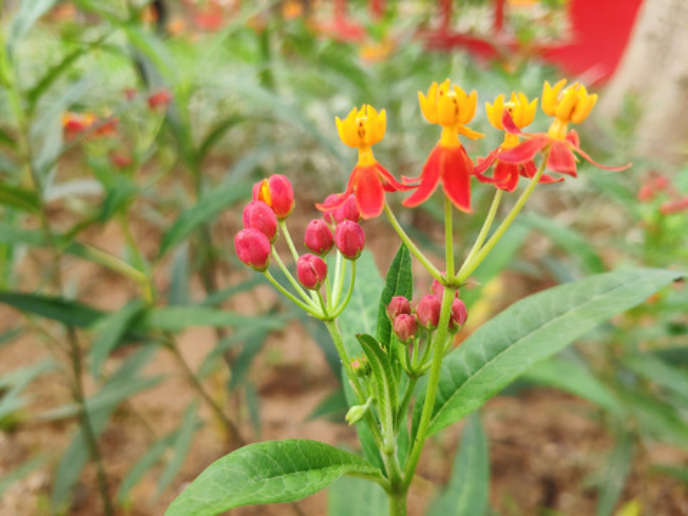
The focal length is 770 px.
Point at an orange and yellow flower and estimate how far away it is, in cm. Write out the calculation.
Position in the image: (558, 131)
Edge pixels: (518, 164), (586, 91)
Size in the image = √((586 − 518)² + (164 − 91)²) = 100 px
True size ≈ 1.2 cm
Distance from the camera = focal length × true size ÷ size in the image = 770 × 1.2 ÷ 100 = 9.2 cm
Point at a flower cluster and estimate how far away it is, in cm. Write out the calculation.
Position in the image: (452, 151)
Edge pixels: (317, 205), (586, 116)
Size in the image = √((586 − 317)² + (205 − 116)²) = 283 px
True size ≈ 3.4 cm
Distance from the camera = focal length × true size ÷ size in the image = 770 × 3.4 ÷ 283 = 9.3 cm
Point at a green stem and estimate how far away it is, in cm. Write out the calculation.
Position in the image: (430, 386)
Edge pixels: (406, 489), (452, 287)
Size in the image = √((452 − 406)² + (489 − 287)²) = 207 px
True size ≈ 2.5 cm
Distance from the camera = focal length × true size ÷ size in the image = 770 × 2.5 ÷ 207 = 9.3 cm
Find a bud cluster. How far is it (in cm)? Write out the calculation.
Position in the image: (314, 234)
Edge pixels: (242, 220), (364, 245)
Size in the image = √((364 − 242)² + (245 − 220)²) = 125 px
True size ≈ 1.6 cm
Distance from the camera = focal length × true size ÷ size in the image = 770 × 1.6 ÷ 125 = 9.9 cm
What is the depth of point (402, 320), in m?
0.096
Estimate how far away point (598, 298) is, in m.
0.107
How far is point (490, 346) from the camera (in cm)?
10.7
